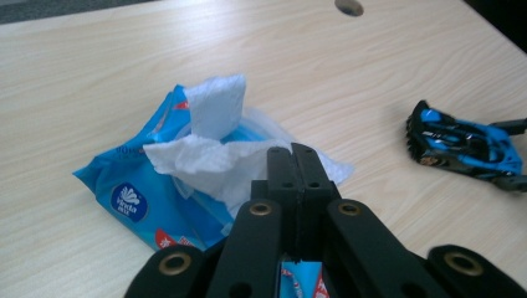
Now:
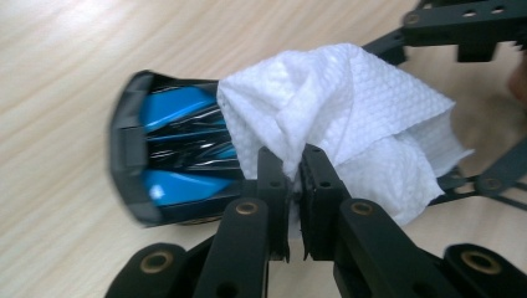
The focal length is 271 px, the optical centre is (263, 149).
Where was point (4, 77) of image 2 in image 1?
[347, 82]
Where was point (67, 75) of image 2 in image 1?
[369, 89]
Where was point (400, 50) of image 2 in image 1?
[524, 127]
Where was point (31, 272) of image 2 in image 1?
[361, 154]
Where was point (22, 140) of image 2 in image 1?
[355, 108]
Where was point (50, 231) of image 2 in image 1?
[366, 144]
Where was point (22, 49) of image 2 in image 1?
[353, 74]
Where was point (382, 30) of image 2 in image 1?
[505, 119]
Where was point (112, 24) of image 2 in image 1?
[385, 75]
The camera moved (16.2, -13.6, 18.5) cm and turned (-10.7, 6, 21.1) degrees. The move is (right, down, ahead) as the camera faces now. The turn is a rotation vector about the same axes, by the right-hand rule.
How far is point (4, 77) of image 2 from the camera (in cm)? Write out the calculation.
Same point in image 1: (347, 82)
Lens distortion: small
With the camera's turn undone = (347, 82) rotated by (10.7, -6, -21.1) degrees = (282, 6)
Parallax in x = 282 - 4 = 278 px
Pixels from centre = 282 - 263 = 19 px
Depth = (focal length * move right - pixels from centre * move ahead) / parallax = (271 * 16.2 - 19 * 18.5) / 278 = (4390.2 - 351.5) / 278 = 4038.7 / 278 = 14.5 cm
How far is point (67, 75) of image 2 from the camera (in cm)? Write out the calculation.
Same point in image 1: (369, 89)
Lens distortion: small
With the camera's turn undone = (369, 89) rotated by (10.7, -6, -21.1) degrees = (306, 5)
Parallax in x = 306 - 67 = 239 px
Pixels from centre = 306 - 263 = 43 px
Depth = (focal length * move right - pixels from centre * move ahead) / parallax = (271 * 16.2 - 43 * 18.5) / 239 = (4390.2 - 795.5) / 239 = 3594.7 / 239 = 15.0 cm
